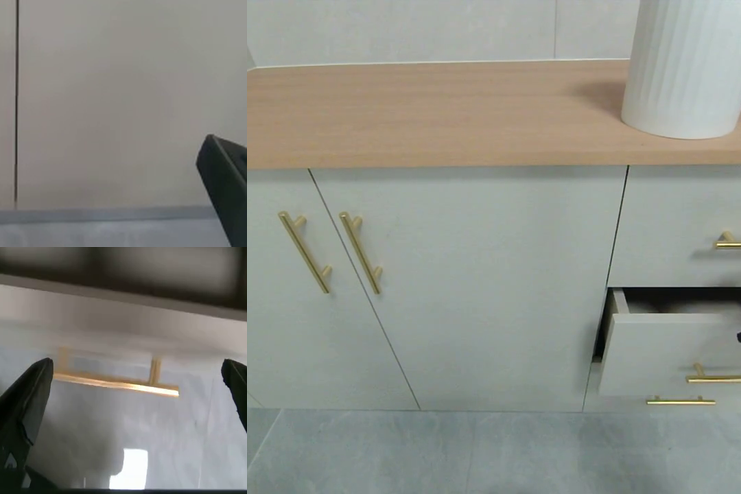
[INFO] the cabinet doors at (10, 56) distance from viewpoint: 51 centimetres
[INFO] point (86, 30) distance from viewpoint: 52 centimetres
[INFO] point (187, 87) distance from viewpoint: 61 centimetres
[INFO] point (187, 217) distance from viewpoint: 89 centimetres
[INFO] point (137, 15) distance from viewpoint: 52 centimetres
[INFO] point (72, 99) distance from viewpoint: 58 centimetres
